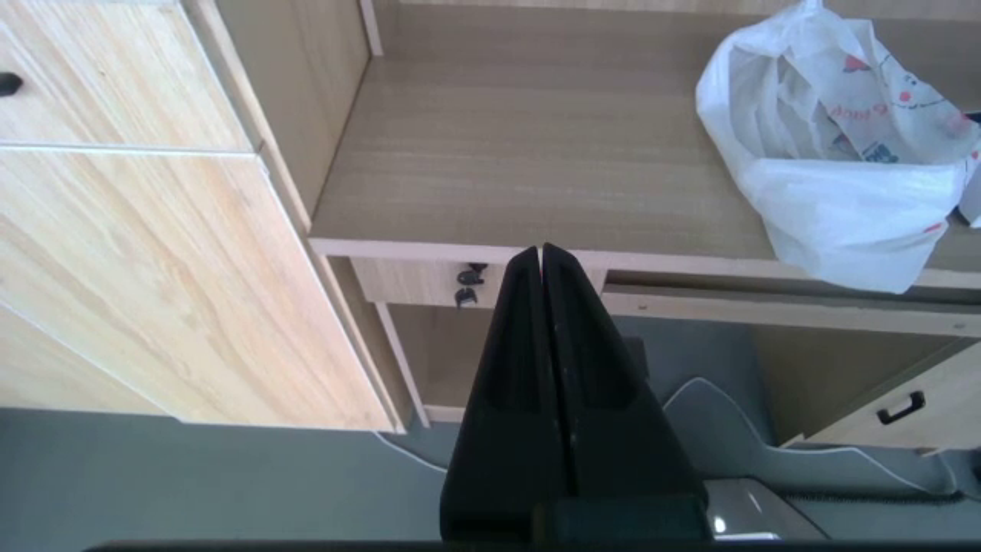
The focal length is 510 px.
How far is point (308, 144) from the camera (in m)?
0.440
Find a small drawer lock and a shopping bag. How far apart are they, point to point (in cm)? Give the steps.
Small drawer lock: at (469, 276), depth ~ 47.9 cm
Shopping bag: at (837, 138), depth ~ 50.6 cm
Gap across the image ~ 39.7 cm
Depth gap = 50.6 - 47.9 = 2.7 cm
Distance = sqrt(gap across the image**2 + depth gap**2) = sqrt(39.7**2 + 2.7**2) = 39.8 cm
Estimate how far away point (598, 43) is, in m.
0.617
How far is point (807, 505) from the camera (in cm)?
88.6
